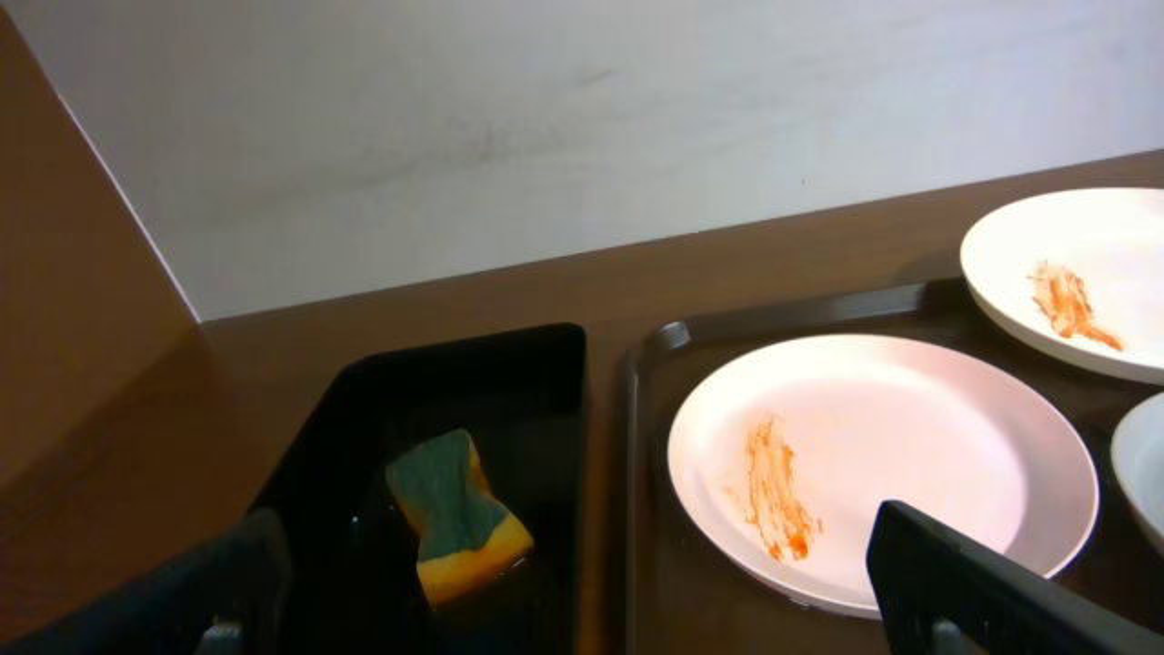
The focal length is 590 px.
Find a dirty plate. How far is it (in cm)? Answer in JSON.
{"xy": [875, 415], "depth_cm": 32.9}
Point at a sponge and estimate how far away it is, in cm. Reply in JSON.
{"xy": [475, 537], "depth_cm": 28.6}
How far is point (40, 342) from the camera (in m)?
0.54
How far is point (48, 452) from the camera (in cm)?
51.7
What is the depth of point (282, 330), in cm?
63.0
